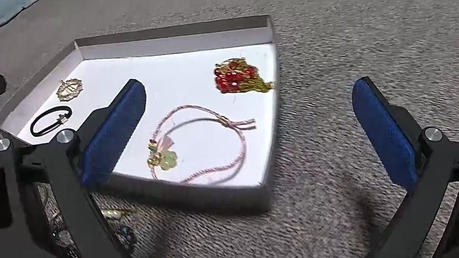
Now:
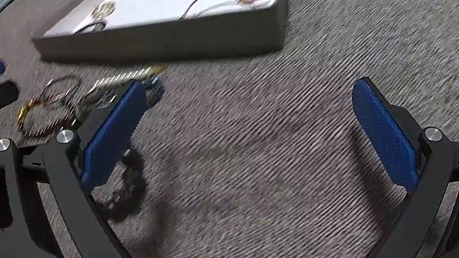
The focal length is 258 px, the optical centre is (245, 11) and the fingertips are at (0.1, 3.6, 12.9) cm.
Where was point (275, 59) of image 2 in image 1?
[261, 228]
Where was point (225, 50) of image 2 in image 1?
[203, 206]
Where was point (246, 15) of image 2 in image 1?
[227, 190]
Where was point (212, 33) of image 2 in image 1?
[186, 196]
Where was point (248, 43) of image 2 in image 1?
[229, 207]
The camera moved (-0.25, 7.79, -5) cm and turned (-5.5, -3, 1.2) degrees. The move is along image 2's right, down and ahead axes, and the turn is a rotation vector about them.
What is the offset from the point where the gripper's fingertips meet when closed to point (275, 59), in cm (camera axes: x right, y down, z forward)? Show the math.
Match in image 1: (261, 228)
Lens distortion: too large to triangulate
Depth by eye: about 16.8 cm
Right of the camera = (x - centre x) * depth / focal length = (275 - 245) * 16.8 / 258 = 2.0 cm
Down from the camera = (y - centre y) * depth / focal length = (59 - 11) * 16.8 / 258 = 3.1 cm
Offset = (right, down, depth) - fingertips = (2.0, 3.1, 16.8) - (0.1, 3.6, 12.9) = (1.9, -0.5, 3.9) cm
Between the fingers? no
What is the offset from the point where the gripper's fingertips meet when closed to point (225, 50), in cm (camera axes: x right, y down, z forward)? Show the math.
Match in image 1: (203, 206)
Lens distortion: too large to triangulate
Depth by eye: about 18.2 cm
Right of the camera = (x - centre x) * depth / focal length = (225 - 245) * 18.2 / 258 = -1.4 cm
Down from the camera = (y - centre y) * depth / focal length = (50 - 11) * 18.2 / 258 = 2.8 cm
Offset = (right, down, depth) - fingertips = (-1.4, 2.8, 18.2) - (0.1, 3.6, 12.9) = (-1.5, -0.8, 5.3) cm
Between the fingers? no
